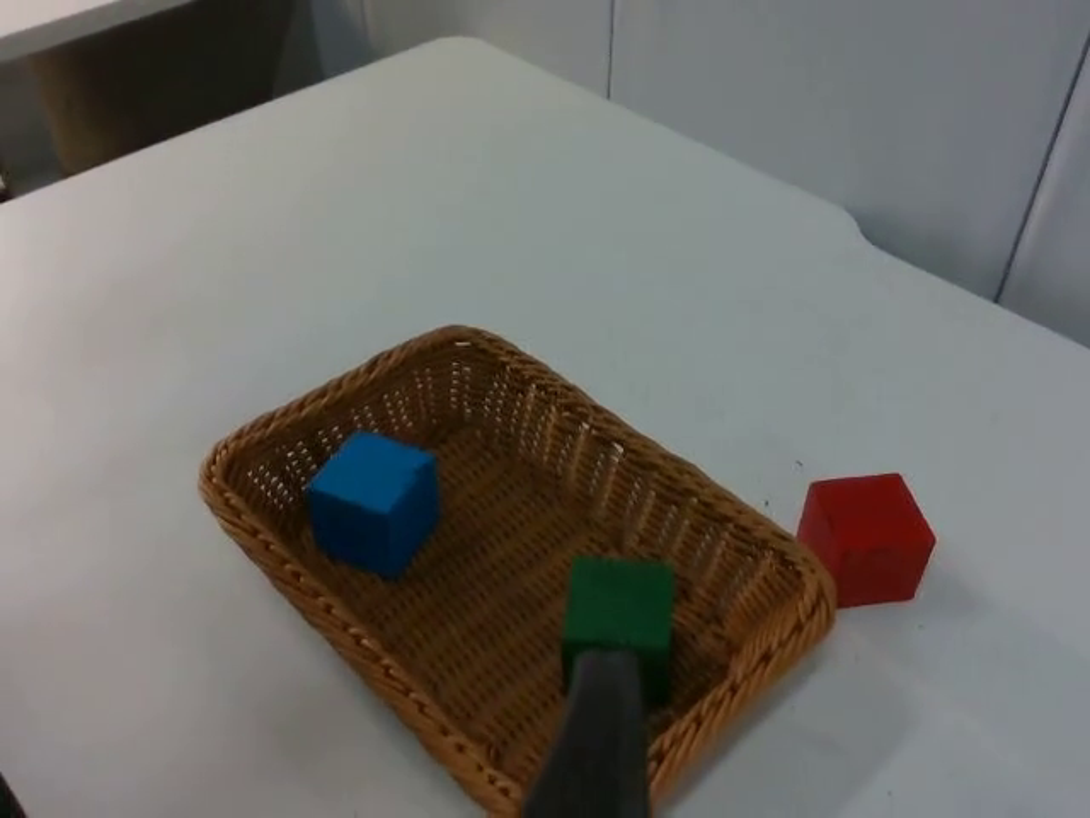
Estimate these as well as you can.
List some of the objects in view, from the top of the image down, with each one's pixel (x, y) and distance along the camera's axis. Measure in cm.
1. brown wicker basket: [535, 474]; 59.8 cm
2. blue cube: [373, 505]; 51.6 cm
3. red cube: [871, 534]; 52.0 cm
4. green cube: [612, 604]; 47.1 cm

